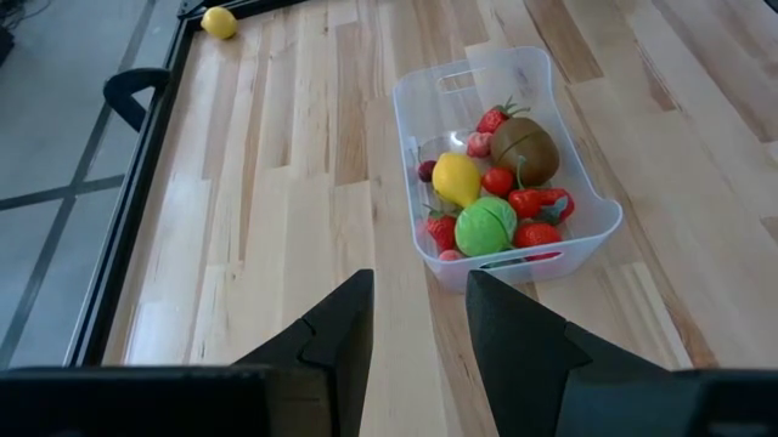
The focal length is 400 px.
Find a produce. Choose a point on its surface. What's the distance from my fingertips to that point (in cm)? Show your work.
Where the fingertips would meet: at (428, 291), depth ≈ 11.0 cm
Produce: at (455, 174), depth ≈ 34.2 cm
Forward = object depth − fingertip depth = 34.2 − 11.0 = 23.2 cm
Right of the fingertips ≈ 4.5 cm
Down from the fingertips ≈ -6.1 cm
Straight-line distance = √(forward² + right² + down²) = √(23.2² + 4.5² + (-6.1)²) = 24.4 cm
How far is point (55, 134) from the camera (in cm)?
203.9
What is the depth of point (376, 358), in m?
0.317
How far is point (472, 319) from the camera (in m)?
0.100
